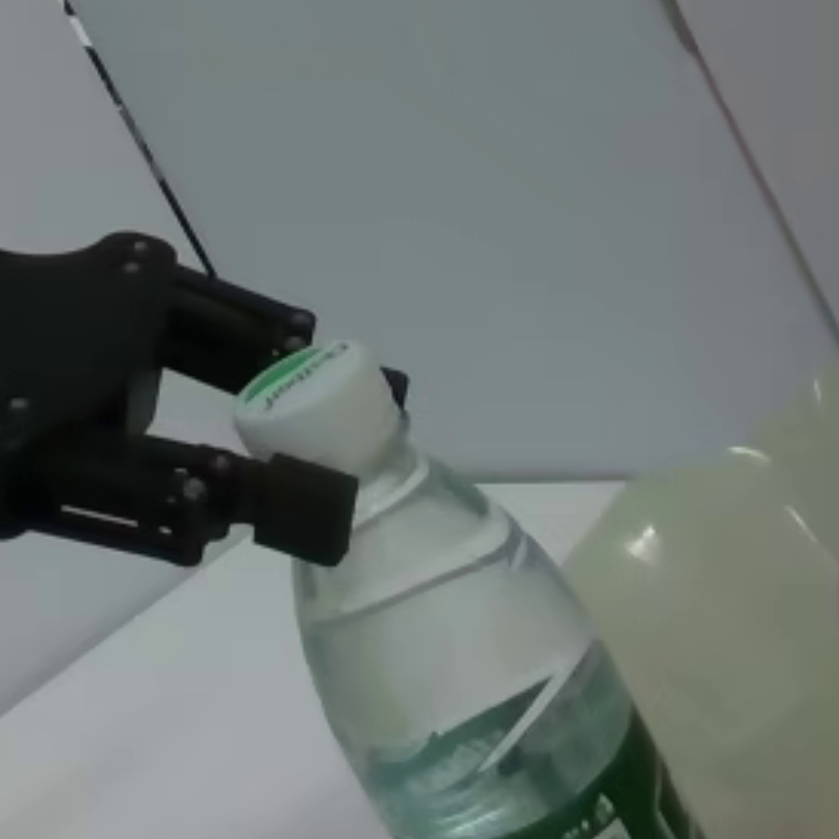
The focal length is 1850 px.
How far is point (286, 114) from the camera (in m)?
0.839
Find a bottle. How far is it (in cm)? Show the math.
Position in the image: (506, 745)
Endpoints: (341, 744), (587, 613)
Size in pixels = √((587 − 341)² + (744 − 613)²) = 279 px
Actual size ≈ 5.9 cm
Distance from the camera = focal length × actual size / size in pixels = 1850 × 5.9 / 279 = 39.1 cm
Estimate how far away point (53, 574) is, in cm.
92.8
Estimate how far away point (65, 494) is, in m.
0.373
